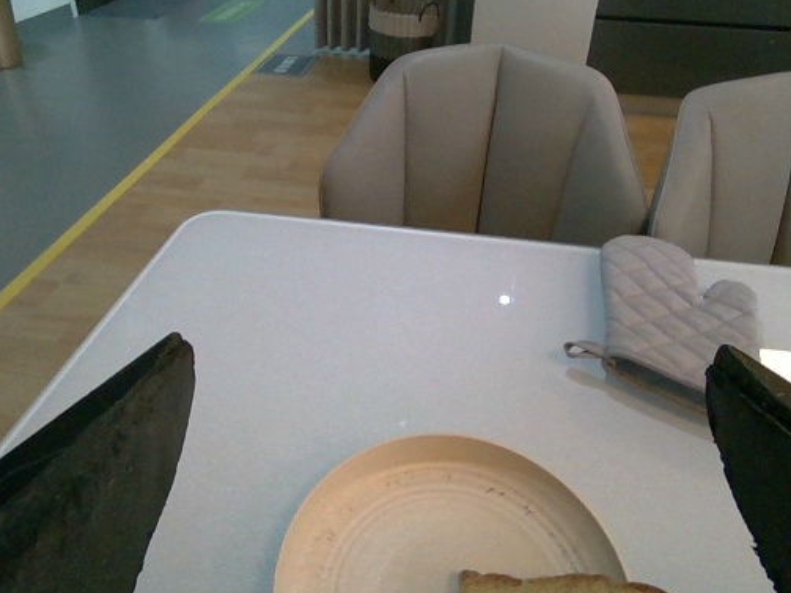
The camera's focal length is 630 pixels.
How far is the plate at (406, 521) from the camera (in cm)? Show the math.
Actual size ≈ 19.8 cm
Edges: (296, 515), (592, 515)
Size in pixels = 592 - 296 = 296 px
Distance from the camera = focal length × actual size / size in pixels = 630 × 19.8 / 296 = 42.1 cm
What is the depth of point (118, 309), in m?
0.659
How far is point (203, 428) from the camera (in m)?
0.523
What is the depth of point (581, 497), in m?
0.423
